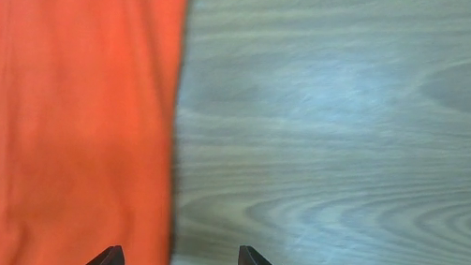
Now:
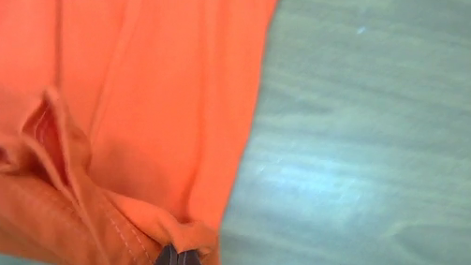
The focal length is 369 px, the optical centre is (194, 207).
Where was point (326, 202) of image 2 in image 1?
[323, 64]
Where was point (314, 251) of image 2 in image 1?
[317, 128]
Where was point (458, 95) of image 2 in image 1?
out of view
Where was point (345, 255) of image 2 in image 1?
[356, 125]
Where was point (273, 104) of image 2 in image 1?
out of view
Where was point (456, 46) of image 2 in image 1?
out of view
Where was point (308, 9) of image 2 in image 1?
out of view
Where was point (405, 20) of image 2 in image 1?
out of view
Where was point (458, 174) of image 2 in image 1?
out of view
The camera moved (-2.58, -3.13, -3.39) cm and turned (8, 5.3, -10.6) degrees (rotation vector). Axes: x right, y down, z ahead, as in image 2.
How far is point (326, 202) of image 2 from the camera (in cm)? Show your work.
In image 1: (323, 64)
Lens distortion: small
Without the rotation = (323, 64) rotated by (-8, -5.3, 10.6) degrees = (300, 145)
Disparity in y = 145 - 202 = -57 px
Pixels from centre = 145 - 207 = -62 px
Depth = (focal length · move down - pixels from centre · move ahead) / disparity = (369 · (-3.13) - (-62) · (-3.39)) / (-57) = (-1154.97 - 210.18) / (-57) = -1365.15 / (-57) = 24.0 cm
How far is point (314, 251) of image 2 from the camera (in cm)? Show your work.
In image 1: (317, 128)
Lens distortion: small
Without the rotation = (317, 128) rotated by (-8, -5.3, 10.6) degrees = (286, 202)
Disparity in y = 202 - 251 = -49 px
Pixels from centre = 202 - 207 = -5 px
Depth = (focal length · move down - pixels from centre · move ahead) / disparity = (369 · (-3.13) - (-5) · (-3.39)) / (-49) = (-1154.97 - 16.95) / (-49) = -1171.92 / (-49) = 23.9 cm
